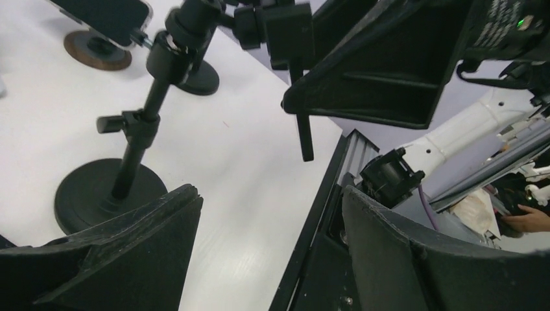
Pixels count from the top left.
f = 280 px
[request] If the centre marker had to be moved to sit on the stand located at (88, 48), should the marker go left or right?
[reply] left
[request] As the wrist camera sees it, which direction, left or right, brings the gripper toward contact with the phone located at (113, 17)?
[reply] left
[request] To approach the phone from its side facing toward the gripper, should you come in from the left or right, in the camera's view?
[reply] right
[request] Which border of the frame, left or right, lies furthest from the stand located at (88, 48)?
[reply] right
